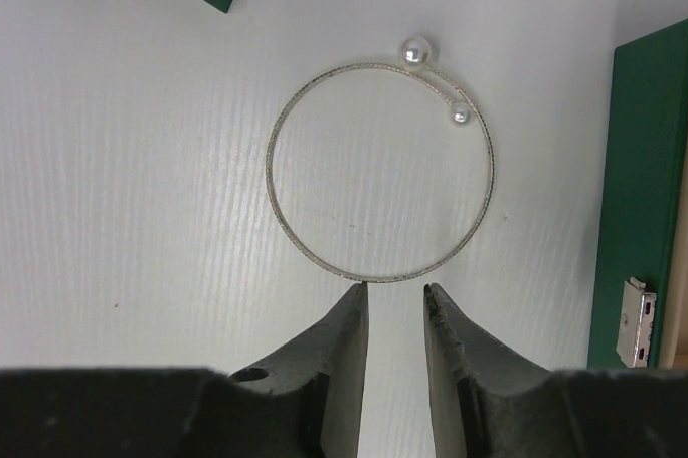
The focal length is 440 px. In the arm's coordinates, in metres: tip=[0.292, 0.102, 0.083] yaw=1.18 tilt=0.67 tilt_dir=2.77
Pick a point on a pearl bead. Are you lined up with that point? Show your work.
Pearl bead: at (414, 52)
Where the gripper would land if lowered straight down: (398, 243)
Gap right in the picture: about 0.008 m
Gap up in the picture: about 0.090 m
Picture right, in the arm's axes = (cos(yaw), sin(yaw)) = (cos(1.18), sin(1.18)) = (0.381, 0.925)
Picture up, in the arm's axes = (-sin(yaw), cos(yaw)) = (-0.925, 0.381)
Move = gap right * picture right + gap up * picture up = 0.008 * (0.381, 0.925) + 0.090 * (-0.925, 0.381) = (-0.080, 0.042) m
New position = tip + move = (0.292, 0.102) + (-0.080, 0.042) = (0.212, 0.144) m
Length of the move = sqrt((-0.080)^2 + 0.042^2) = 0.090 m
Lined up (within 0.02 m)? 0.090 >= 0.02, so no
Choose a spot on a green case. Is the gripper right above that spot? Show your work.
Green case: at (657, 59)
Where the gripper would land if lowered straight down: (398, 243)
Gap right in the picture: about 0.099 m
Gap up in the picture: about 0.081 m
Picture right, in the arm's axes = (cos(yaw), sin(yaw)) = (cos(1.18), sin(1.18)) = (0.381, 0.925)
Picture up, in the arm's axes = (-sin(yaw), cos(yaw)) = (-0.925, 0.381)
Move = gap right * picture right + gap up * picture up = 0.099 * (0.381, 0.925) + 0.081 * (-0.925, 0.381) = (-0.037, 0.122) m
New position = tip + move = (0.292, 0.102) + (-0.037, 0.122) = (0.255, 0.224) m
Length of the move = sqrt((-0.037)^2 + 0.122^2) = 0.127 m
Lined up (within 0.02 m)? 0.127 >= 0.02, so no
